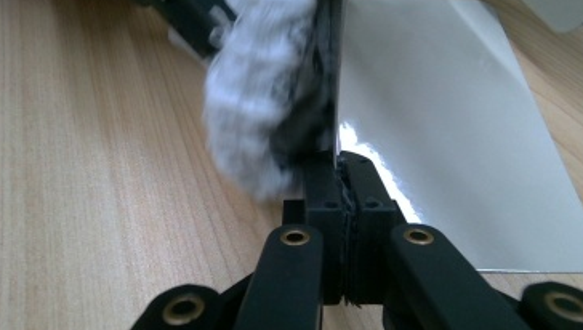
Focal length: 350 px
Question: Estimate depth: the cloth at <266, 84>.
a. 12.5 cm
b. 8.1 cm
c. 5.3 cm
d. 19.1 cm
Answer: b

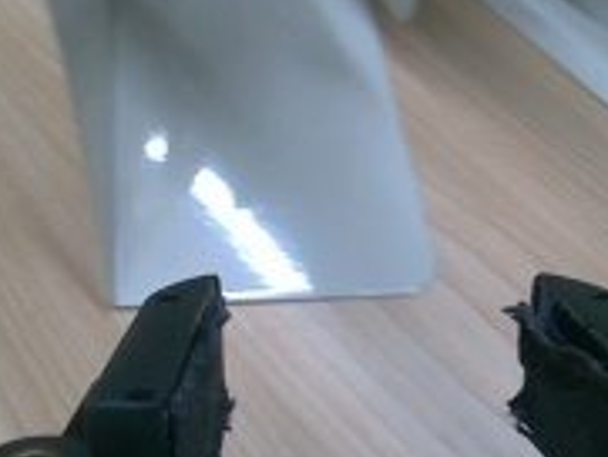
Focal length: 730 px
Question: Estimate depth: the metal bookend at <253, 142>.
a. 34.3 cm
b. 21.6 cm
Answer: b

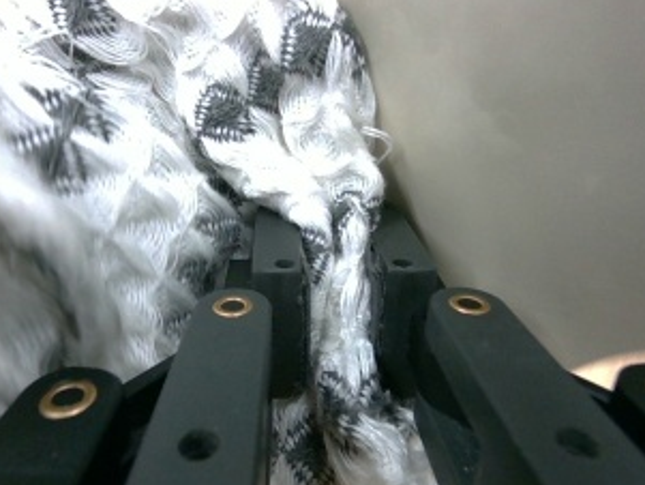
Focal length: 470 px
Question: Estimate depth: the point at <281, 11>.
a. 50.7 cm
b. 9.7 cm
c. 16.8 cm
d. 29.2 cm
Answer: b

